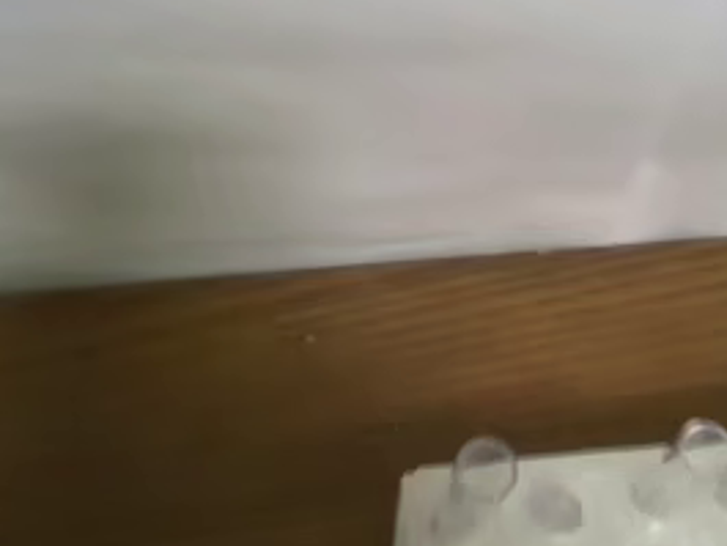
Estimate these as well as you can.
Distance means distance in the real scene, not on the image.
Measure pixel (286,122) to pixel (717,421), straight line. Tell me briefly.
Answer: Just about 0.220 m.
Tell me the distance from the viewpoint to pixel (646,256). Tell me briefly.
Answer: Looks like 0.421 m.
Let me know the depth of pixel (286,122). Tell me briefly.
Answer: Maybe 0.339 m.
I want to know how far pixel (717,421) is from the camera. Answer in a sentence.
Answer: That's 0.371 m.
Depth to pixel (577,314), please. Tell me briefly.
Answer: Around 0.401 m.
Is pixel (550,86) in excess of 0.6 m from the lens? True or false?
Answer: false
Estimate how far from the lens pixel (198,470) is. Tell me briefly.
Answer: Somewhere near 0.357 m.
